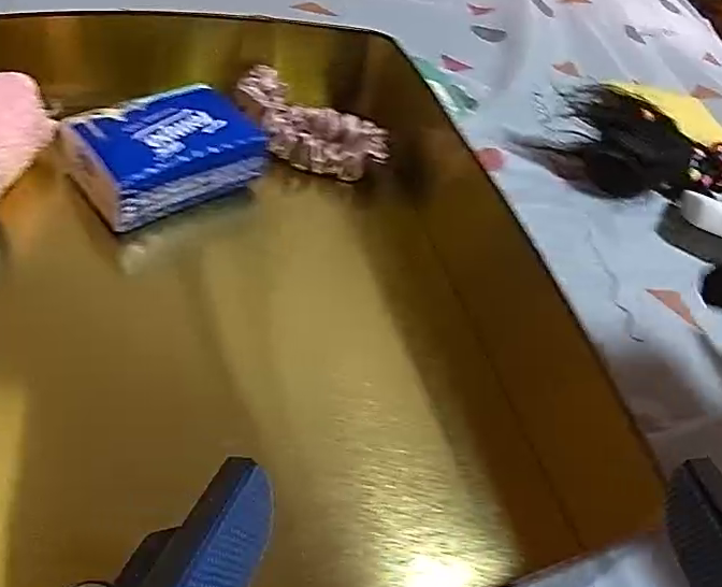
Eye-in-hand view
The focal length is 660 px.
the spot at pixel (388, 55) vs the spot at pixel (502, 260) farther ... The spot at pixel (388, 55).
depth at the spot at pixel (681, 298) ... 334 mm.
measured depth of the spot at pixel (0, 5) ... 361 mm.
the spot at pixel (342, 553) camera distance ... 191 mm.
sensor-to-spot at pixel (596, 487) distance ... 196 mm.
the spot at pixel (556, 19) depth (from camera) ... 570 mm.
